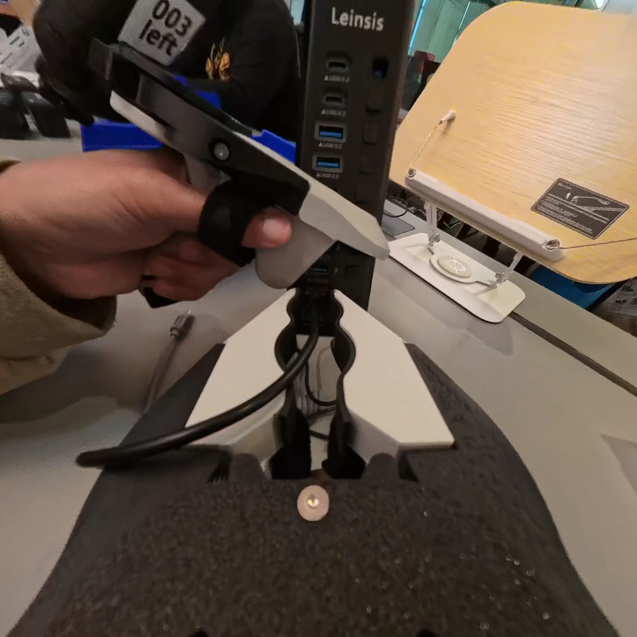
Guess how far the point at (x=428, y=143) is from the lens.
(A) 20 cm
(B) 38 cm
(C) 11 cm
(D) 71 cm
B
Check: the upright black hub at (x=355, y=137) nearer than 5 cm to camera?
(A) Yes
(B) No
B
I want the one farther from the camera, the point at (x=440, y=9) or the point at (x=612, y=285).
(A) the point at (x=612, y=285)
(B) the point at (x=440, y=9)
B
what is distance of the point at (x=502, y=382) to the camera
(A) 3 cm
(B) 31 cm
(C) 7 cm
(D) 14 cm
B
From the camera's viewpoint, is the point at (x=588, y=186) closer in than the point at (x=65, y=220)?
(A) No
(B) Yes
A
